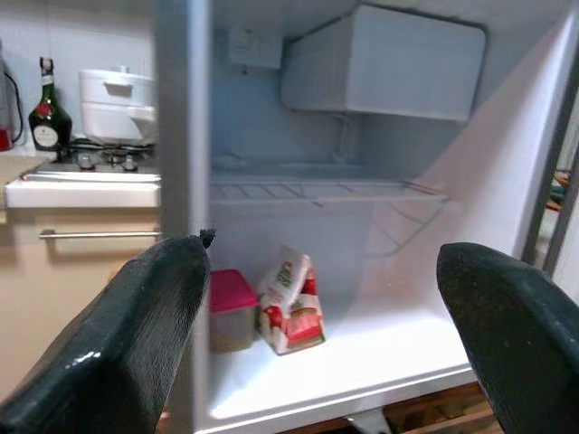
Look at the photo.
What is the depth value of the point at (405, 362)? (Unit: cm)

44.3 centimeters

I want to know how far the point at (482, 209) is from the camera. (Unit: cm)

45.2 centimeters

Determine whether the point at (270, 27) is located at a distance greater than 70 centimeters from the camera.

No

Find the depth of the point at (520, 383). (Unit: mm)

68 millimeters

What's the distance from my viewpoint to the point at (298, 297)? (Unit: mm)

425 millimeters

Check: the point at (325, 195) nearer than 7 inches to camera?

No

